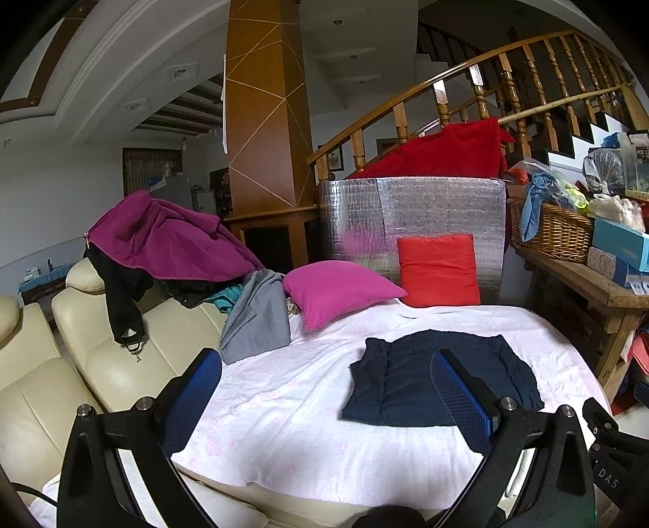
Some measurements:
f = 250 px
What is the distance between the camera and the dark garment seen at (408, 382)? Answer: about 19.9in
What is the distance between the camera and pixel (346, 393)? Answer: about 22.8in
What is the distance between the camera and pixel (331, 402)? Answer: about 21.9in
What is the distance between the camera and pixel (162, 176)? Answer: about 139.0in
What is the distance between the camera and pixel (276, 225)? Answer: about 46.3in
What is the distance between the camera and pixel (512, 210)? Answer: about 33.9in
